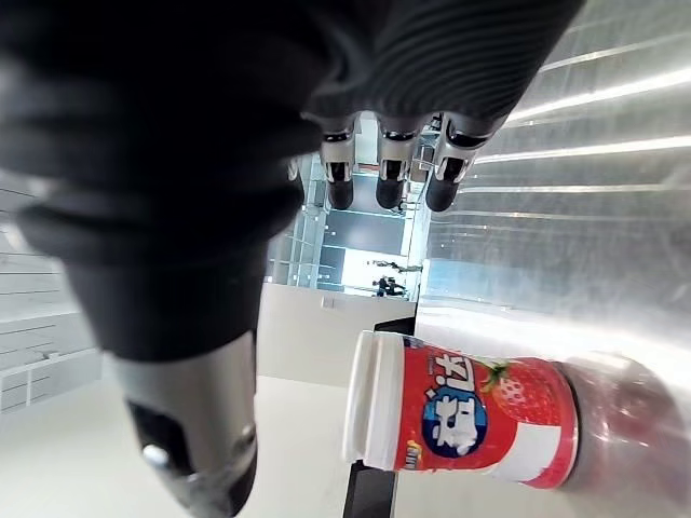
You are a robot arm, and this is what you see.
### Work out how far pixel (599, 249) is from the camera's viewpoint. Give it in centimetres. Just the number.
12.8

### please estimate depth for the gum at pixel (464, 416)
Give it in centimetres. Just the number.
11.4

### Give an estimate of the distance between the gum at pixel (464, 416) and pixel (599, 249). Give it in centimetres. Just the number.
8.4

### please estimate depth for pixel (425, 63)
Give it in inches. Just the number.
2.8

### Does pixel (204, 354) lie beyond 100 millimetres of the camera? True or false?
False.

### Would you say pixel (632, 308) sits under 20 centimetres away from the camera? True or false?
True.

